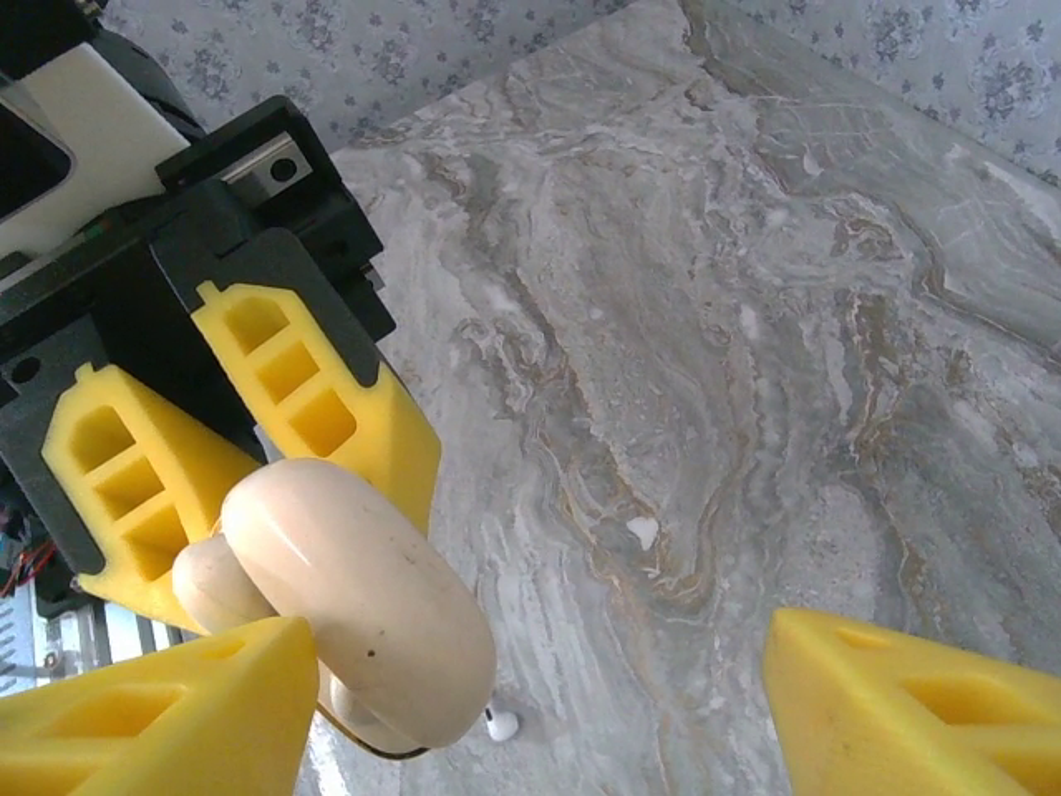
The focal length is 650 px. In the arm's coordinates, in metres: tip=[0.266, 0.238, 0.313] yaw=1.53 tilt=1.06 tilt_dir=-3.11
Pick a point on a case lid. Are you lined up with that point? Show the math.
Case lid: pixel (357, 597)
Where the gripper would land if it went straight down: (618, 784)
Offset right in the picture ≈ -0.024 m
Offset up in the picture ≈ 0.004 m
Picture right, in the arm's axes = (cos(yaw), sin(yaw)) = (cos(1.53), sin(1.53)) = (0.041, 0.999)
Picture up, in the arm's axes = (-sin(yaw), cos(yaw)) = (-0.999, 0.041)
Move = offset right × picture right + offset up × picture up = -0.024 × (0.041, 0.999) + 0.004 × (-0.999, 0.041) = (-0.005, -0.024) m
New position = tip + move = (0.266, 0.238) + (-0.005, -0.024) = (0.261, 0.214) m
Distance to move = √((-0.005)² + (-0.024)²) = 0.025 m
Lined up (within 0.02 m)? 0.025 ≥ 0.02, so no
